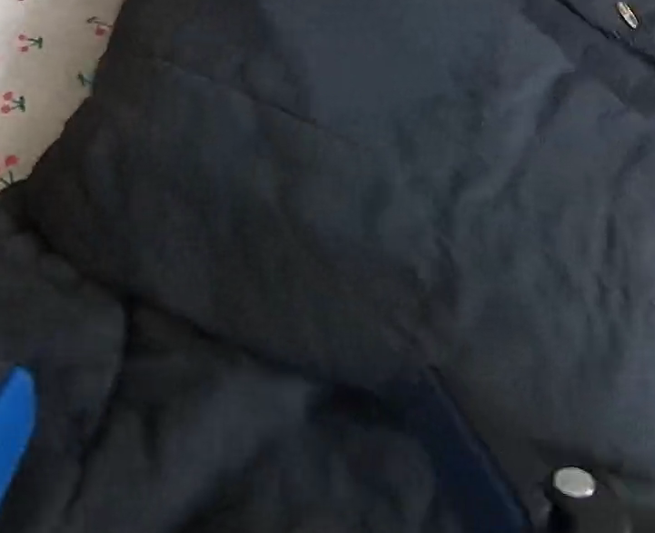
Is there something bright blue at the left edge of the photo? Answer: Yes, part of a bright blue object shows near the lower left edge.
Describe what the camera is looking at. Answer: Dark, nearly black fabric with seams and soft wrinkles, which looks like a garment, fills most of the view. A pale cloth with a small printed pattern shows in the top left corner. A bright blue object pokes in at the left edge, and a dark piece with a round silver-coloured top is at the bottom right.
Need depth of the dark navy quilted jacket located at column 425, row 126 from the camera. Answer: 202 mm
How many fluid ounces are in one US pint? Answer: 16 US fluid ounces
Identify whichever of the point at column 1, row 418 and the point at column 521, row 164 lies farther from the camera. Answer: The point at column 521, row 164
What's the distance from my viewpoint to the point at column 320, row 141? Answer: 182 mm
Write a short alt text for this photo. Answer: Close-up of wrinkled dark fabric lying on a pale cloth with a cherry-like print.
